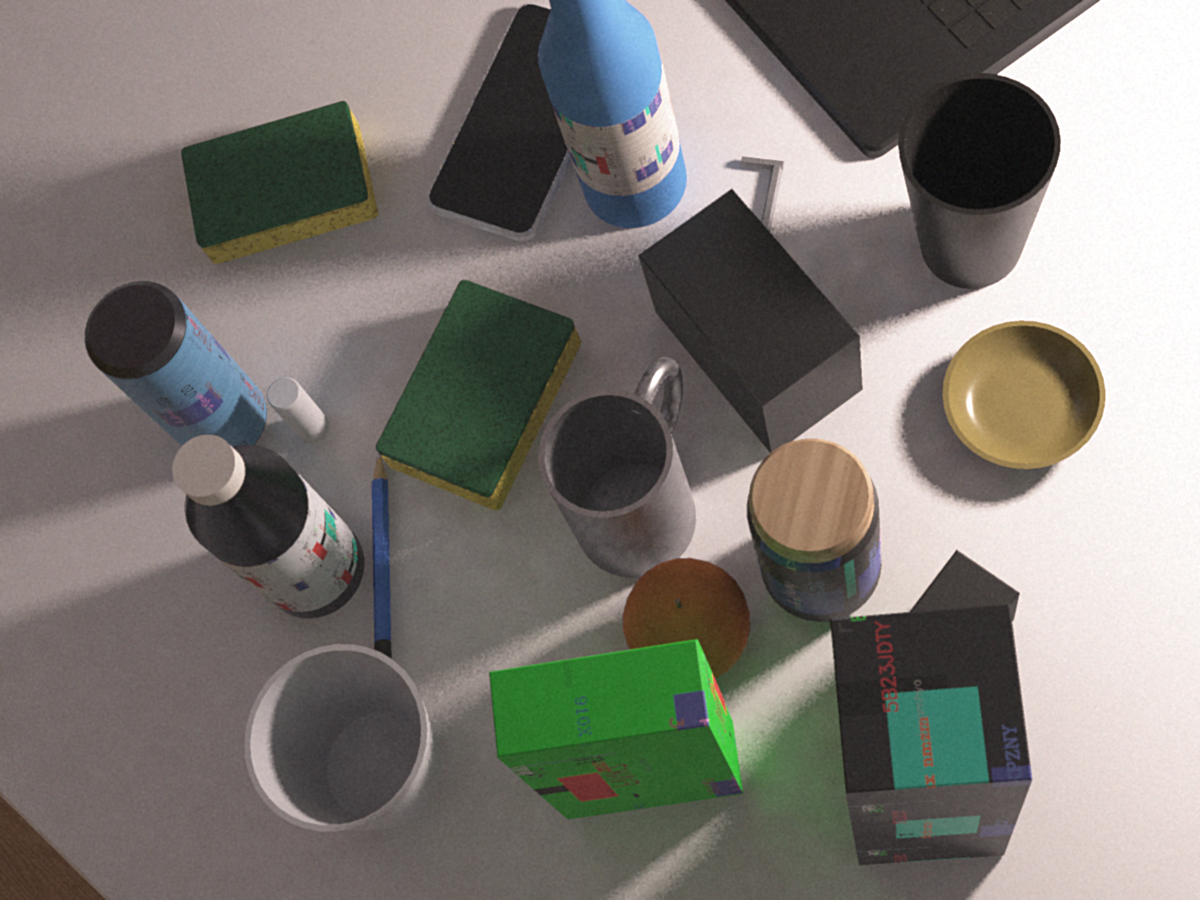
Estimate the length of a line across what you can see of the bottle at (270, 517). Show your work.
Physical span: about 5.5 cm
Opposite edges: (225, 563), (306, 482)
Span in the image = sqrt((306 - 225)^2 + (563 - 482)^2) = 115 px
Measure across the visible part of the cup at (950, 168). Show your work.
Physical span: about 7.5 cm
Opposite edges: (898, 148), (1040, 205)
Span in the image = sqrt((1040 - 898)^2 + (205 - 148)^2) = 153 px
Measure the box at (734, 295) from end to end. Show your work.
Physical span: about 12.6 cm
Opposite edges: (678, 226), (829, 412)
Span in the image = sqrt((829 - 678)^2 + (412 - 226)^2) = 240 px
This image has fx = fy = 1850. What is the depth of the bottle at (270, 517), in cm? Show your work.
Distance = focal length * physical span / span in the image = 1850 * 5.5 / 115 = 88.5 cm
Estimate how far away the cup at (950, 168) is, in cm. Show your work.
Distance = focal length * physical span / span in the image = 1850 * 7.5 / 153 = 90.7 cm
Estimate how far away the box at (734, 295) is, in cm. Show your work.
Distance = focal length * physical span / span in the image = 1850 * 12.6 / 240 = 97.1 cm
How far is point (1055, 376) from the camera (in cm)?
97.2
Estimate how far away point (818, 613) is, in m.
0.930
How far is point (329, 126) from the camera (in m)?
1.064
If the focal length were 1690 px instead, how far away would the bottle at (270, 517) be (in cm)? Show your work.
Distance = focal length * physical span / span in the image = 1690 * 5.5 / 115 = 80.8 cm
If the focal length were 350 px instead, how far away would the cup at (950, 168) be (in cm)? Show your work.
Distance = focal length * physical span / span in the image = 350 * 7.5 / 153 = 17.2 cm
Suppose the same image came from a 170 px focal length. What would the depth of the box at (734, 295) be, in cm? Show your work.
Distance = focal length * physical span / span in the image = 170 * 12.6 / 240 = 8.9 cm
